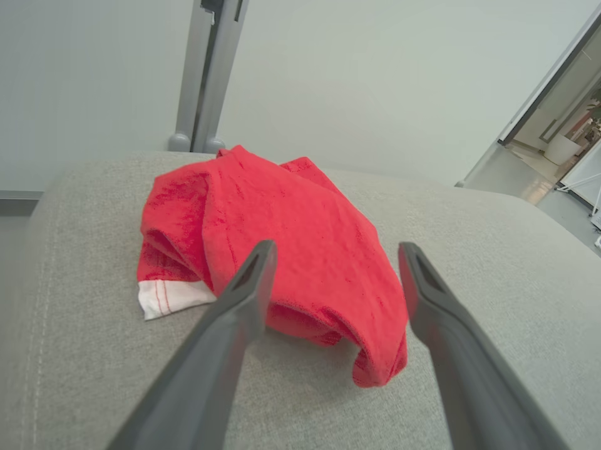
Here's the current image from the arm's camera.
### How far does the camera sit from the spot at (553, 329)?
14.1 inches

### If I'm looking through this camera, how far away is the red garment at pixel (312, 219)?
9.0 inches

### Now find how far the spot at (553, 329) is from the red garment at pixel (312, 219).
14.3 inches

### Find the depth of the spot at (190, 348).
2.7 inches

